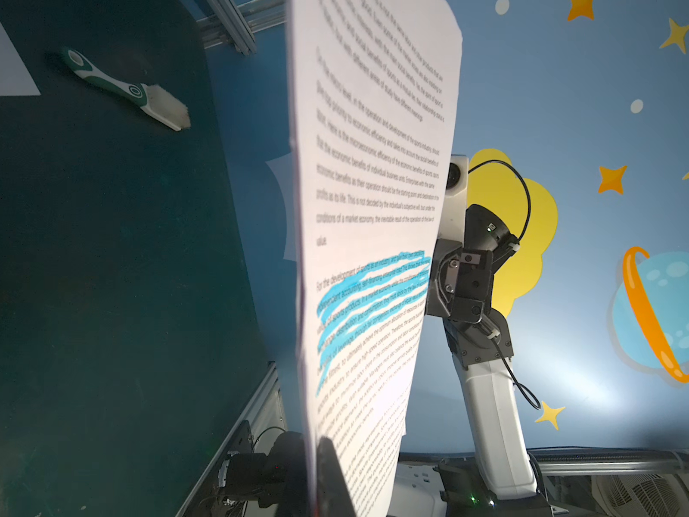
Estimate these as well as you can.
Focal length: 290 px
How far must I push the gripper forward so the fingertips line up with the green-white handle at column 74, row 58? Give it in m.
0.286 meters
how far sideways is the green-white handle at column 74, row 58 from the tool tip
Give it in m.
Left: 0.236 meters
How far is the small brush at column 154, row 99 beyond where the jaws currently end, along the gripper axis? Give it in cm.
37.6 centimeters
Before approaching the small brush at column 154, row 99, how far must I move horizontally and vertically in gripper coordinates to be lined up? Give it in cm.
Left: 20.9 centimeters, up: 11.6 centimeters
